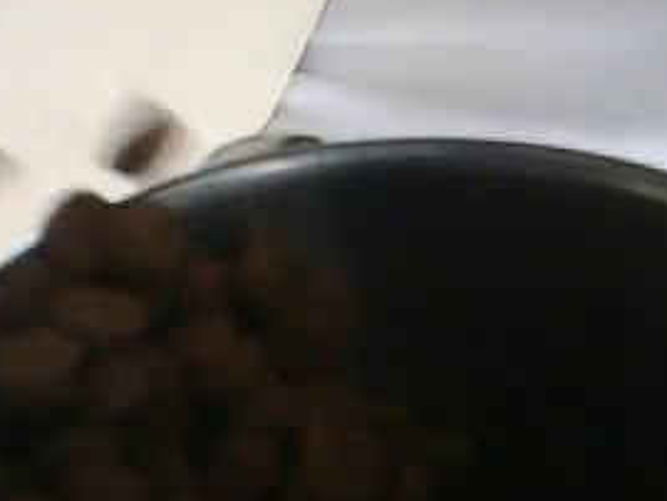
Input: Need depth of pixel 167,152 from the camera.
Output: 60.4 centimetres
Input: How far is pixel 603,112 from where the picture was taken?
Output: 67.3 centimetres
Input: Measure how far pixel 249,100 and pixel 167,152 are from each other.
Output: 9.3 centimetres
